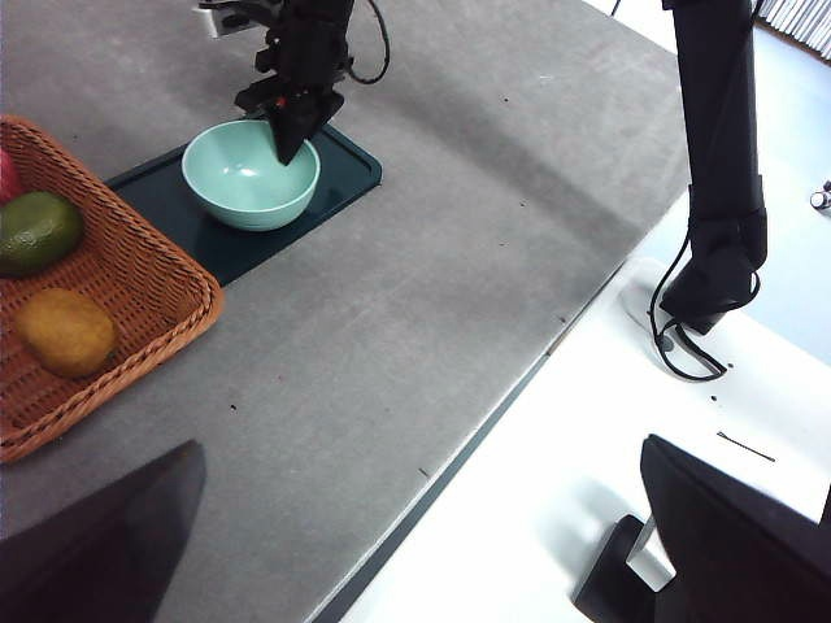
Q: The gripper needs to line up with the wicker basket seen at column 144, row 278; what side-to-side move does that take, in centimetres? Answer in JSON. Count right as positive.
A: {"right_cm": -23.0}
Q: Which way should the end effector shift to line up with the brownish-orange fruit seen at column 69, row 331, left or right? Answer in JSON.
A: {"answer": "left"}
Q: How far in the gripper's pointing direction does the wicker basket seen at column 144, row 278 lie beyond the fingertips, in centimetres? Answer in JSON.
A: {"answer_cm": 35.7}
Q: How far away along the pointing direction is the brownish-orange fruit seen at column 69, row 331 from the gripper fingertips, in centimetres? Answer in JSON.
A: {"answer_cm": 28.1}
